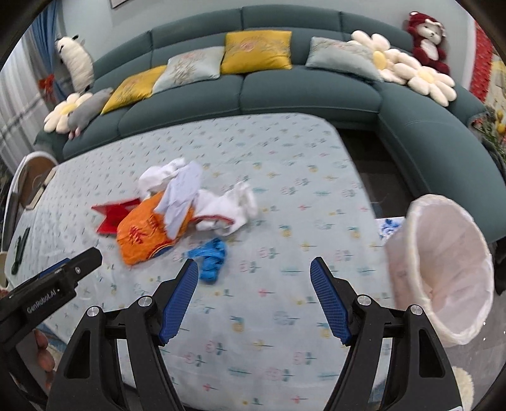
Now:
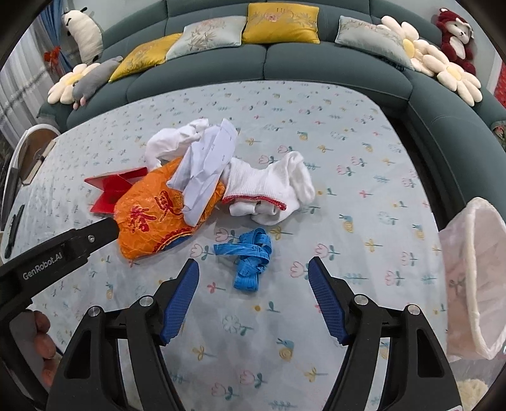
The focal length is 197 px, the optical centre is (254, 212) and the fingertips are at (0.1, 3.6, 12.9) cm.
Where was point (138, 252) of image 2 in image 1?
[136, 258]
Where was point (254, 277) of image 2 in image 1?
[213, 271]
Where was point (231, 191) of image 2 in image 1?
[197, 213]
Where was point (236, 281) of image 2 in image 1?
[200, 274]
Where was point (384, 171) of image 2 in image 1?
[325, 186]
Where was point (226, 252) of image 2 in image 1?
[194, 254]
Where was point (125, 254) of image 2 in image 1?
[126, 260]
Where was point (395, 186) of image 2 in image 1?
[335, 197]
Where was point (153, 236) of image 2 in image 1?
[146, 247]
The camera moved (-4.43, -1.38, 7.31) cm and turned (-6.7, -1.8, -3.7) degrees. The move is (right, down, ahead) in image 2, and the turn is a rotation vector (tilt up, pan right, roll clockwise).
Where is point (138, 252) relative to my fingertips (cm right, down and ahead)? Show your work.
Match in image 1: (136, 258)
Lens distortion: too large to triangulate
Depth by eye ≈ 16.9 cm
Right of the camera ≈ -11.5 cm
Down from the camera ≈ 3.9 cm
From the fingertips = (right, down, depth) − fingertips = (-11.5, 3.9, 16.9) − (0.1, 3.6, 12.9) = (-11.6, 0.3, 4.0) cm
Would closing now pinch that exact spot? no
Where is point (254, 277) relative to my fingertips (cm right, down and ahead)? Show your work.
Match in image 1: (213, 271)
Lens distortion: too large to triangulate
Depth by eye ≈ 15.4 cm
Right of the camera = (x − centre x) × depth / focal length = (254 − 254) × 15.4 / 197 = 0.0 cm
Down from the camera = (y − centre y) × depth / focal length = (277 − 212) × 15.4 / 197 = 5.1 cm
From the fingertips = (right, down, depth) − fingertips = (0.0, 5.1, 15.4) − (0.1, 3.6, 12.9) = (-0.1, 1.5, 2.5) cm
Would closing now pinch that exact spot? no
